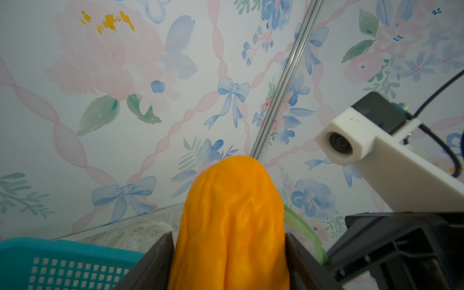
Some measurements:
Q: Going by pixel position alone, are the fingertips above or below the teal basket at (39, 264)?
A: In the picture, the fingertips are above the teal basket at (39, 264).
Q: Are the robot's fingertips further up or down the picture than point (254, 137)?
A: In the picture, the robot's fingertips appear further down.
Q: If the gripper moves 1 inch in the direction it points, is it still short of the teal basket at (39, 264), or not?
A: Yep
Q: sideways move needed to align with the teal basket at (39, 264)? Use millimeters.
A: The left-right offset of the teal basket at (39, 264) with respect to the end effector is 263 millimeters left.
